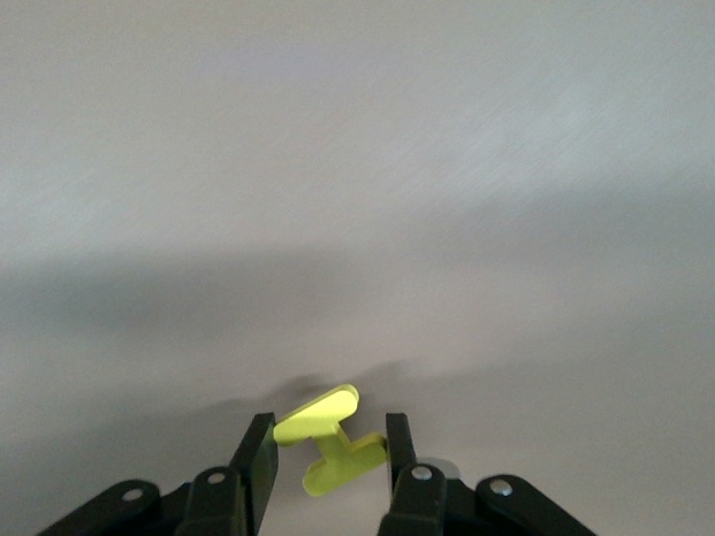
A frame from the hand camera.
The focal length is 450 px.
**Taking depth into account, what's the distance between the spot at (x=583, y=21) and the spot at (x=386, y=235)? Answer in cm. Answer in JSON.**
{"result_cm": 11.3}

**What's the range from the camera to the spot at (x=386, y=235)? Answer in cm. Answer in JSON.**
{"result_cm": 17.8}

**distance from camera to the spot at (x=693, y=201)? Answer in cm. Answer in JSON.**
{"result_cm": 18.3}

